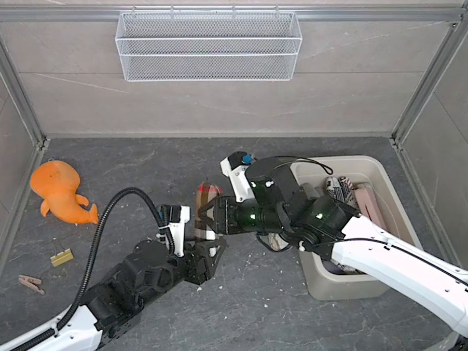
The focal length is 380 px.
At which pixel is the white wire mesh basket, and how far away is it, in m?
(142, 38), 0.938 m
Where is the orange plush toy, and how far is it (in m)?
(57, 182), 1.016 m
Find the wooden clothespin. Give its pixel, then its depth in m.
(33, 283), 0.912 m
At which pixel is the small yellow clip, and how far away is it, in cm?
(66, 255), 95.3 cm
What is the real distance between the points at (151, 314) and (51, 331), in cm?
39.7
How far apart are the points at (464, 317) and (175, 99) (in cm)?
91.1
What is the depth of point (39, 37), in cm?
100.8
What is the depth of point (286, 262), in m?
0.956
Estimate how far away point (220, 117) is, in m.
1.216
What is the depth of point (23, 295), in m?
0.896
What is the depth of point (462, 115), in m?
0.991
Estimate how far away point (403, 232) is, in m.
0.832
